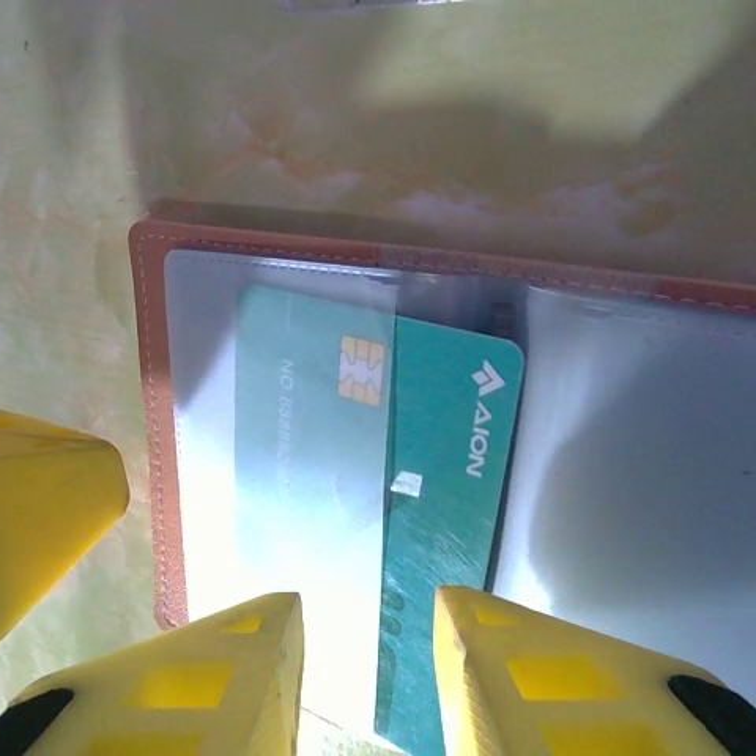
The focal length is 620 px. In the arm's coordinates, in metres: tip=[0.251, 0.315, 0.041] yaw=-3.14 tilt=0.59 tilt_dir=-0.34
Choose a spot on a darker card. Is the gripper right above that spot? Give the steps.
Darker card: pixel (448, 552)
Where the gripper would land: (422, 563)
Gap right in the picture ≈ 0.005 m
Gap up in the picture ≈ 0.004 m
Picture right, in the arm's axes = (cos(yaw), sin(yaw)) = (cos(-3.14), sin(-3.14)) = (-1.000, -0.002)
Picture up, in the arm's axes = (-sin(yaw), cos(yaw)) = (0.002, -1.000)
Move = gap right × picture right + gap up × picture up = 0.005 × (-1.000, -0.002) + 0.004 × (0.002, -1.000) = (-0.005, -0.004) m
Target = tip + move = (0.251, 0.315) + (-0.005, -0.004) = (0.246, 0.311) m
Length of the move = √((-0.005)² + (-0.004)²) = 0.006 m
Lined up (within 0.02 m)? 0.006 < 0.02, so yes
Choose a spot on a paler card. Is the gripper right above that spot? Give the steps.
Paler card: pixel (307, 443)
Where the gripper would land: (422, 563)
Gap right in the picture ≈ -0.024 m
Gap up in the picture ≈ 0.018 m
Picture right, in the arm's axes = (cos(yaw), sin(yaw)) = (cos(-3.14), sin(-3.14)) = (-1.000, -0.002)
Picture up, in the arm's axes = (-sin(yaw), cos(yaw)) = (0.002, -1.000)
Move = gap right × picture right + gap up × picture up = -0.024 × (-1.000, -0.002) + 0.018 × (0.002, -1.000) = (0.024, -0.018) m
Target = tip + move = (0.251, 0.315) + (0.024, -0.018) = (0.275, 0.297) m
Length of the move = √(0.024² + (-0.018)²) = 0.030 m
Lined up (within 0.02 m)? 0.030 ≥ 0.02, so no
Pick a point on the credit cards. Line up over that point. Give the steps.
Credit cards: pixel (455, 474)
Where the gripper would land: (422, 563)
Gap right in the picture ≈ 0.006 m
Gap up in the picture ≈ 0.018 m
Picture right, in the arm's axes = (cos(yaw), sin(yaw)) = (cos(-3.14), sin(-3.14)) = (-1.000, -0.002)
Picture up, in the arm's axes = (-sin(yaw), cos(yaw)) = (0.002, -1.000)
Move = gap right × picture right + gap up × picture up = 0.006 × (-1.000, -0.002) + 0.018 × (0.002, -1.000) = (-0.006, -0.018) m
Target = tip + move = (0.251, 0.315) + (-0.006, -0.018) = (0.245, 0.297) m
Length of the move = √((-0.006)² + (-0.018)²) = 0.019 m
Already lined up (within 0.02 m)? 0.019 < 0.02, so yes
